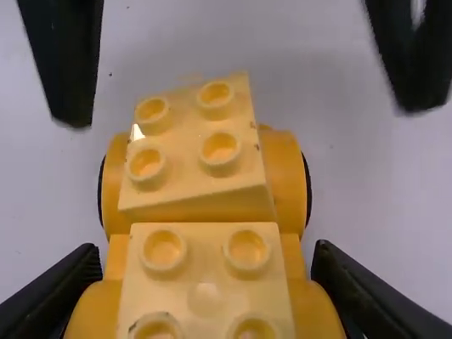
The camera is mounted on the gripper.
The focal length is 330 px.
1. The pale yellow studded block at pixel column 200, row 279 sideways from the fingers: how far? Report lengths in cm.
0.1 cm left
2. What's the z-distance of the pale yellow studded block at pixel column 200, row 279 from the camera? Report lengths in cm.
~6.4 cm
